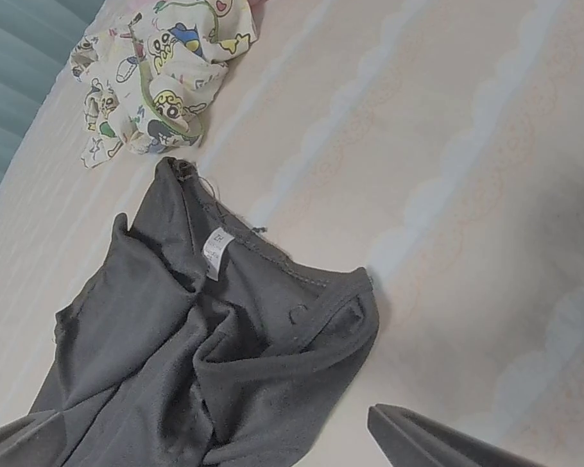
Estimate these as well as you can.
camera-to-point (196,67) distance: 9.4 inches.
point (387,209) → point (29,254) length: 20.9 inches.
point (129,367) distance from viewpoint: 7.5 inches.
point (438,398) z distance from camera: 4.7 inches.
